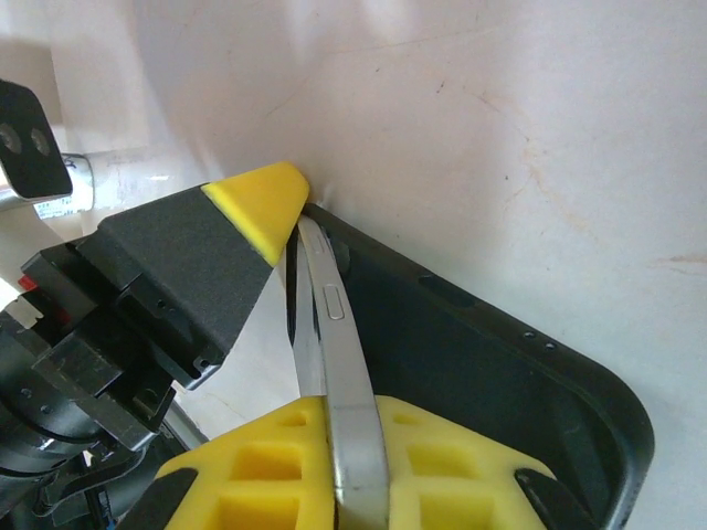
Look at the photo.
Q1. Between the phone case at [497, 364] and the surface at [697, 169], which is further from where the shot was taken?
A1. That would be the phone case at [497, 364].

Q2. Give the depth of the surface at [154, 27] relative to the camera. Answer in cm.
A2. 27.9 cm or so.

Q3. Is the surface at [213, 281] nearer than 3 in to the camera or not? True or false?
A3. False.

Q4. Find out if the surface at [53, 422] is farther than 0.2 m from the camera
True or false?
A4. False.

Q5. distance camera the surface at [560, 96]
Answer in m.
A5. 0.108 m or so.

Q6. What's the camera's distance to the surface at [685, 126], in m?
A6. About 0.091 m.

